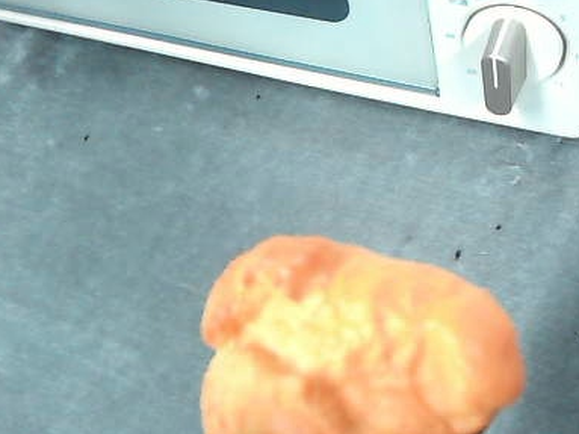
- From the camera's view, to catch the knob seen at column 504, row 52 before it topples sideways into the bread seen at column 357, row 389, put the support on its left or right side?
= left
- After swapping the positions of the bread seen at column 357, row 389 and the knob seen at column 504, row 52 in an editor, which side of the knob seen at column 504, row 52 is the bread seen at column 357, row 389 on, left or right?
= right
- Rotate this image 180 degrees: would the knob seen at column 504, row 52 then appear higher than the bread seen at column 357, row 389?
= no
